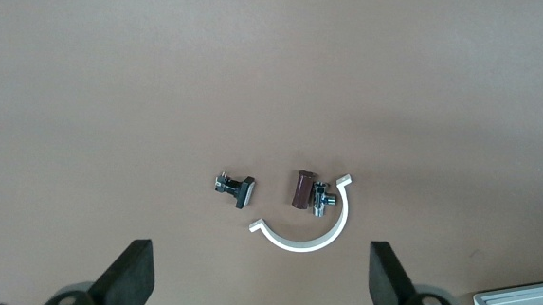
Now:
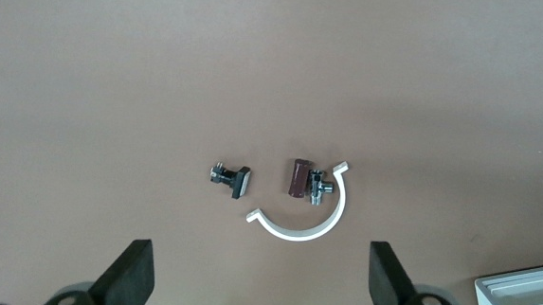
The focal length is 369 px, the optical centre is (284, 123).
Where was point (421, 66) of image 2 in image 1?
[425, 83]
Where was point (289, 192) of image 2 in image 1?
[292, 203]
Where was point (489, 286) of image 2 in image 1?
[488, 301]
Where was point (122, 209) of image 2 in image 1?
[125, 216]
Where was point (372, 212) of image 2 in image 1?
[374, 225]
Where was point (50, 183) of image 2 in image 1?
[54, 188]
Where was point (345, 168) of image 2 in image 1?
[348, 180]
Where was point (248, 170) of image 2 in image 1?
[253, 180]
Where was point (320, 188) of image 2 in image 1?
[323, 200]
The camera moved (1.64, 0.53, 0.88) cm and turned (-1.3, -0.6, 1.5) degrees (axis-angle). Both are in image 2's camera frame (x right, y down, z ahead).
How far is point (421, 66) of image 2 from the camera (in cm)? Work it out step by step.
Same point in image 1: (425, 83)
Lens distortion: small
Corrected for the turn = (425, 83) rotated by (1.3, 0.6, -1.5) degrees = (429, 71)
Disparity in x = 429 - 421 = 8 px, too small to triangulate
Depth by eye ~ 59.4 cm
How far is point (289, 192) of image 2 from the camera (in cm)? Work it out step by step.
Same point in image 1: (292, 203)
Lens distortion: small
Corrected for the turn = (292, 203) rotated by (1.3, 0.6, -1.5) degrees = (298, 194)
Disparity in x = 298 - 289 = 9 px, too small to triangulate
Depth by eye ~ 62.6 cm
